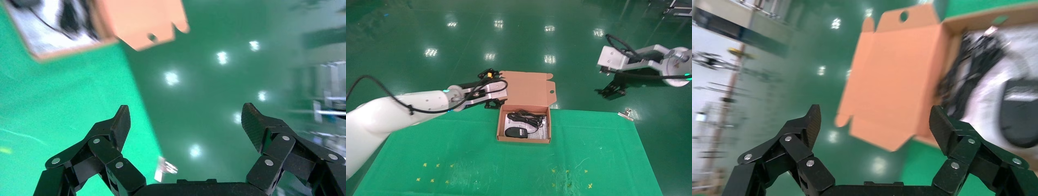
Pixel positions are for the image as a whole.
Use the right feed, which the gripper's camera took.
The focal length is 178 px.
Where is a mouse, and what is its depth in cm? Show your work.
Pixel: (1020, 118)
Edge pixels: (1018, 79), (1018, 147)
Span in the image = 147 − 79 = 68 px
Physical span ≈ 10.1 cm
Depth = focal length × physical span ÷ span in the image = 178 × 10.1 ÷ 68 = 26.4 cm
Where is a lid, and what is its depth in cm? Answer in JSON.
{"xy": [895, 73], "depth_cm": 40.5}
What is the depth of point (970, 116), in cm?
30.8
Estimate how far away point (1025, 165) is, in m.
0.09
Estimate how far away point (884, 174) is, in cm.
41.2
